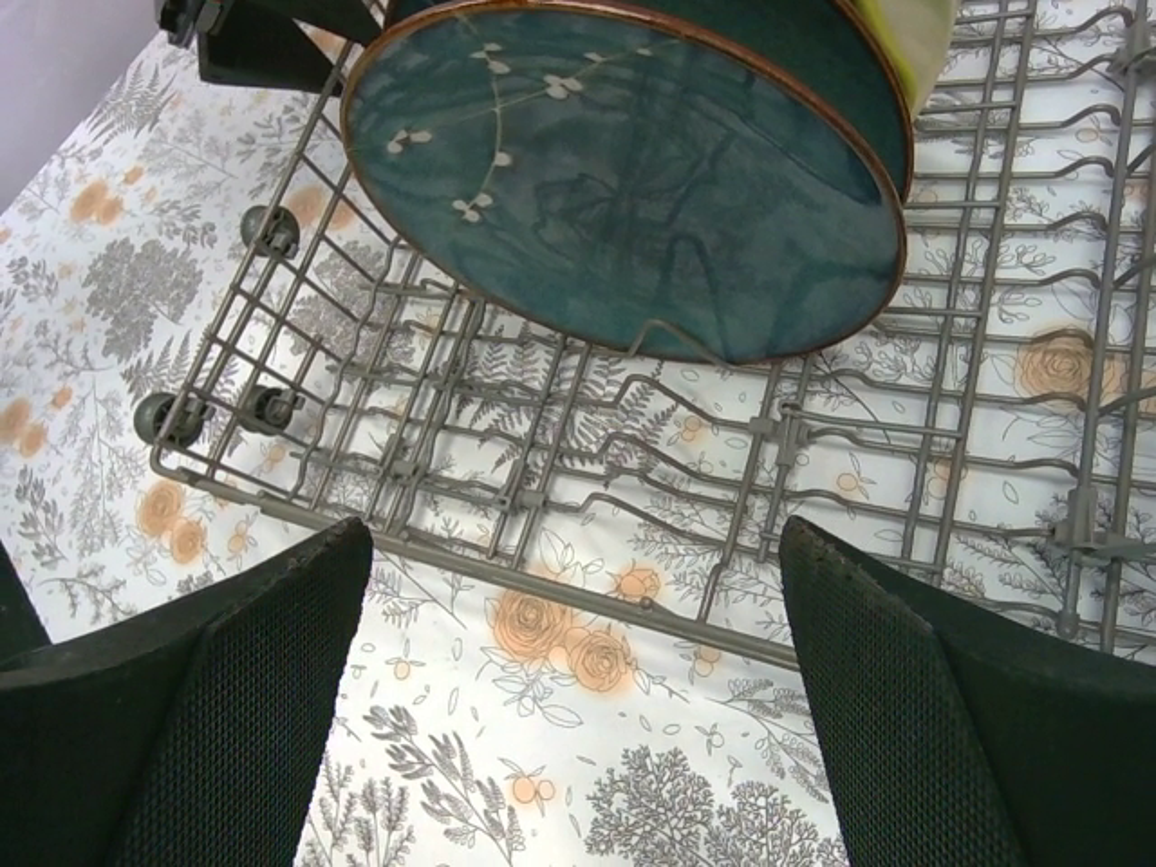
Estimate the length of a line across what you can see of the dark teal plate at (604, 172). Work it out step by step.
True size ≈ 19.9 cm
Edge pixels: (364, 57), (884, 305)
Apparent size = √((884 − 364)² + (305 − 57)²) = 576 px
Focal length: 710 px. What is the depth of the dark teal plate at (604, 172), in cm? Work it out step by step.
Distance = focal length × true size / apparent size = 710 × 19.9 / 576 = 24.5 cm
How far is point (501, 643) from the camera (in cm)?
35.1
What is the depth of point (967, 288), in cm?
32.6
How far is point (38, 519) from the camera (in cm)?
51.7
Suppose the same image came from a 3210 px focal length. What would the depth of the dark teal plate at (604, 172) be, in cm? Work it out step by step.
Distance = focal length × true size / apparent size = 3210 × 19.9 / 576 = 110.9 cm
